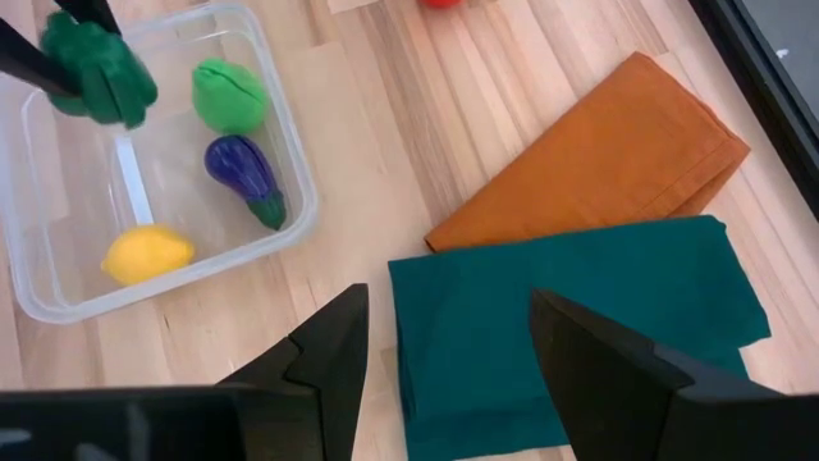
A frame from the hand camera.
A horizontal line sweeps down the photo from the top edge. Which of the yellow lemon or the purple eggplant does it touch first?
The purple eggplant
If you swept your gaze across the photo from one side edge to the other, which edge, left or right, should you start from to reach the orange cloth near (x=632, y=161) as late as possible?
Left
Pulling the purple eggplant to centre it in the picture: is the trailing edge its right or left side?
Left
Suppose the robot wants the yellow lemon to leave its view as fast as possible. Should it rotate the camera left or right?
Right
If you cut the photo in half but wanted to keep the part of the orange cloth near (x=632, y=161), which half would you throw away, right or left?
Left
